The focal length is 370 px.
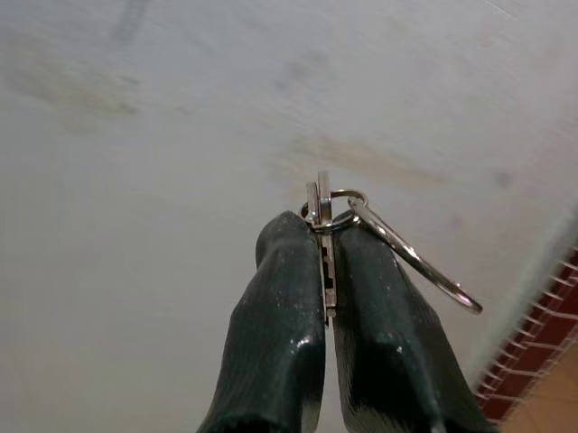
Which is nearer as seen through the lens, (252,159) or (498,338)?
(252,159)

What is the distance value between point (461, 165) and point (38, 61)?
39.8 centimetres

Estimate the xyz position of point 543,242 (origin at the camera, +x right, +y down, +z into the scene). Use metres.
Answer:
(0.269, 0.031, 0.389)

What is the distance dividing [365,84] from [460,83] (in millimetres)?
82

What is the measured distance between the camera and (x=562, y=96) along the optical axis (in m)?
0.323

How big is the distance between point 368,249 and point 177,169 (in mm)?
323

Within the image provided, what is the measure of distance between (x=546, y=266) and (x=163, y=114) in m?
0.431

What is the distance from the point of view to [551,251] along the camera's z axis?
0.393 meters

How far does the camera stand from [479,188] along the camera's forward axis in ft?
1.198

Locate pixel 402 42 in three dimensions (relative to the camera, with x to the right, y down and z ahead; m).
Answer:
(0.094, -0.142, 0.306)

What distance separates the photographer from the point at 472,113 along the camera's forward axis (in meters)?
0.331

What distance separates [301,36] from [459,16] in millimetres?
128

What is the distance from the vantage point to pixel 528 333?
42.9 cm

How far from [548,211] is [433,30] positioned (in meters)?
0.221

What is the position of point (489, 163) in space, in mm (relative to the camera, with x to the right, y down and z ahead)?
(193, -47, 353)

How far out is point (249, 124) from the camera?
1.131ft

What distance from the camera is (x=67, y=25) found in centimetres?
30.6

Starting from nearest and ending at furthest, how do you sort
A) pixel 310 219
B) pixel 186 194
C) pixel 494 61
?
pixel 310 219
pixel 494 61
pixel 186 194

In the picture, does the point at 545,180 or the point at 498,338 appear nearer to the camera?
the point at 545,180

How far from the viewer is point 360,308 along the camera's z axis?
6.4 cm

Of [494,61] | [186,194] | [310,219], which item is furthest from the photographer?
[186,194]

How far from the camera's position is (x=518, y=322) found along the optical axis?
43.6cm
